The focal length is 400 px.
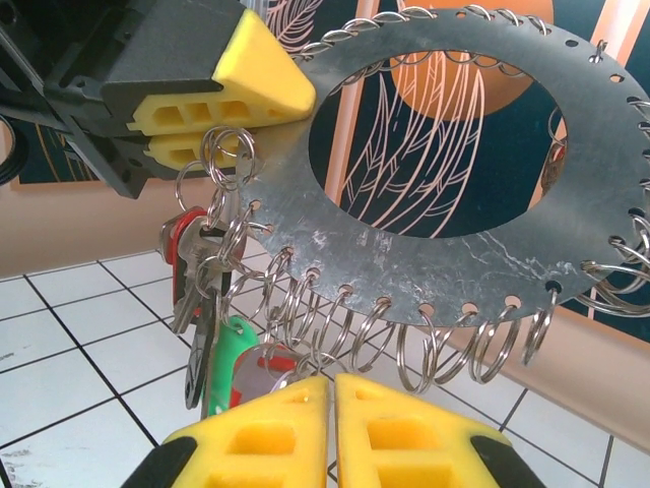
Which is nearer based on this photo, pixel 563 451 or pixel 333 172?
pixel 563 451

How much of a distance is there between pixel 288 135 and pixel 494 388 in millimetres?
494

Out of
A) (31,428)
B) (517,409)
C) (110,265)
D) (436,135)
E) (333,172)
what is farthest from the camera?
(333,172)

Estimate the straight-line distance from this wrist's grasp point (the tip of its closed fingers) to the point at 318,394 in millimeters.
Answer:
16

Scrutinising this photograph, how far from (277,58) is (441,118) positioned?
49.9 cm

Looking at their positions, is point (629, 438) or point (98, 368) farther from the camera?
point (629, 438)

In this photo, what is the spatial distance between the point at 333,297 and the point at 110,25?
0.123m

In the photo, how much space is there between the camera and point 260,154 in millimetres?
144

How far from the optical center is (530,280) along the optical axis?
0.105 meters

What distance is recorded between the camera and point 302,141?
144mm

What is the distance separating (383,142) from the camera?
65.7cm

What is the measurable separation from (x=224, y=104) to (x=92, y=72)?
45mm

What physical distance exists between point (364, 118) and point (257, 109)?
56.6 cm

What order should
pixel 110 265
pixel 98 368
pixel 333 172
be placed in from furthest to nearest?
pixel 333 172
pixel 110 265
pixel 98 368

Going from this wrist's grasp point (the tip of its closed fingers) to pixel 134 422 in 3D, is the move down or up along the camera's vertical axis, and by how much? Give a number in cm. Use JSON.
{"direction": "down", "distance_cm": 13.2}

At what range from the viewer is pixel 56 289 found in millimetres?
558

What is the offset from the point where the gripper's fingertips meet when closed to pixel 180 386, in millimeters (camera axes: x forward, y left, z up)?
(339, 159, -115)

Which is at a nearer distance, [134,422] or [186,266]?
[186,266]

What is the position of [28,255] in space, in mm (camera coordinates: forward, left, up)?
(630, 469, -12)

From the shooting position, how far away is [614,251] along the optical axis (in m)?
0.105

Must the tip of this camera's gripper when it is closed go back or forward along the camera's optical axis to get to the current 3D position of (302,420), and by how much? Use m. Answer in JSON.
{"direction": "back", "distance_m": 0.024}

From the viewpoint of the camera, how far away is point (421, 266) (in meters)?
0.113

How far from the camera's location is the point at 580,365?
519 millimetres

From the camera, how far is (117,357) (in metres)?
0.456

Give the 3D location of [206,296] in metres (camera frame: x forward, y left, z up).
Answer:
(0.149, 0.044, -0.018)

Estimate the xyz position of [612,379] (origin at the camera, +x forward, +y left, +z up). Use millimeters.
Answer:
(499, -362, -165)

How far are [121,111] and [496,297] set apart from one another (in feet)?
0.430
